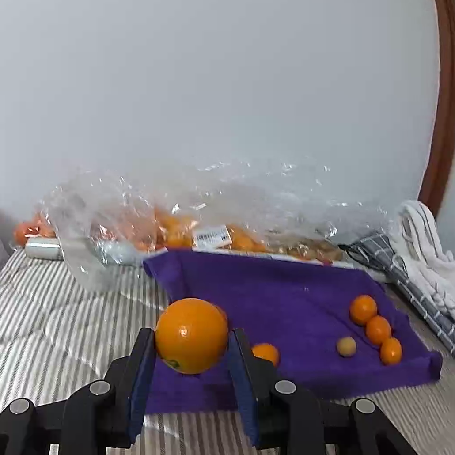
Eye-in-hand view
> How wide does the orange at (191, 327) measure?
Options: 1.2 inches | 2.3 inches | 4.4 inches | 0.6 inches
1.2 inches
> what depth is the purple terry towel at
Options: 19.3 inches | 27.3 inches | 9.6 inches | 13.6 inches
13.6 inches
> Not the pixel distance, the real one: how far is the purple terry towel at (292, 306) from the orange at (191, 327)?
Options: 5.1 inches | 10.8 inches | 23.0 inches | 2.4 inches
10.8 inches
